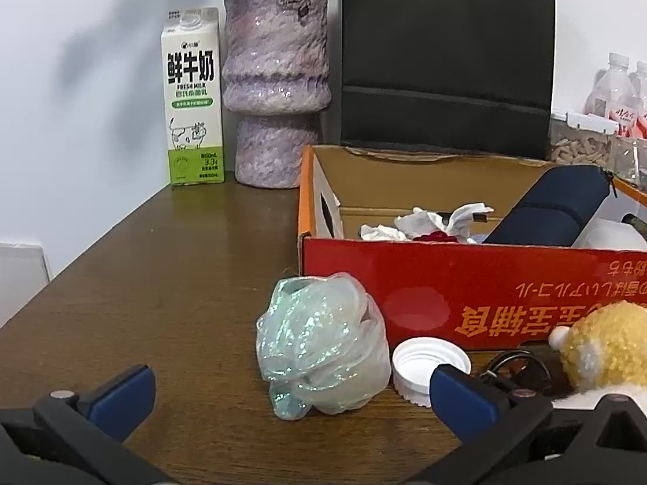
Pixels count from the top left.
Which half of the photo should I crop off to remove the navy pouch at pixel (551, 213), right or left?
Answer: right
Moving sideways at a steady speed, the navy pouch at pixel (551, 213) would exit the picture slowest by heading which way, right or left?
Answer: left
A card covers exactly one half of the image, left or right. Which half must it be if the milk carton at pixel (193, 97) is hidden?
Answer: left
